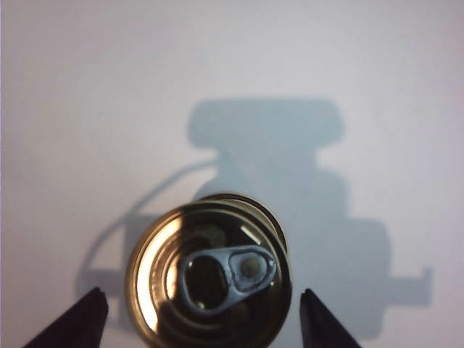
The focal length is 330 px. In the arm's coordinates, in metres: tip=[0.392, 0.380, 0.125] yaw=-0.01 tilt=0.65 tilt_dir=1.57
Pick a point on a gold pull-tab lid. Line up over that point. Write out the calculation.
Gold pull-tab lid: at (211, 278)
Spot straight below the gripper: (209, 291)
Error right in the image ≈ 0.001 m
Error up in the image ≈ 0.004 m
Image right, in the arm's axes = (cos(yaw), sin(yaw)) = (cos(-0.01), sin(-0.01)) = (1.000, -0.010)
Image up, in the arm's axes = (-sin(yaw), cos(yaw)) = (0.010, 1.000)
Move = error right · image right + error up · image up = 0.001 · (1.000, -0.010) + 0.004 · (0.010, 1.000) = (0.001, 0.004) m
Goal = tip + move = (0.392, 0.380) + (0.001, 0.004) = (0.393, 0.384) m
Distance to move = √(0.001² + 0.004²) = 0.004 m
Lined up to begin with (within 0.02 m)? 0.004 < 0.02, so yes
